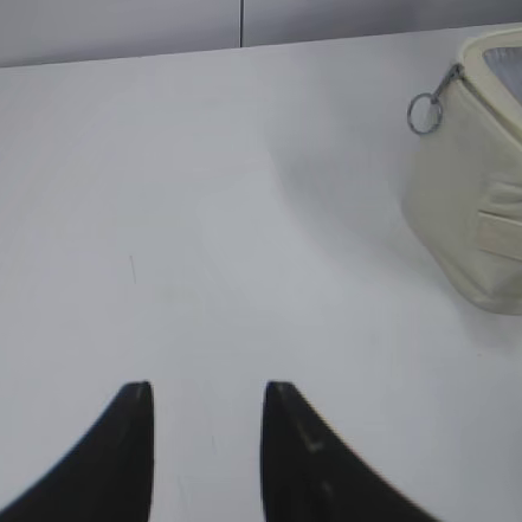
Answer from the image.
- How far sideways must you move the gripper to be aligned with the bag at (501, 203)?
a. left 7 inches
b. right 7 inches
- b
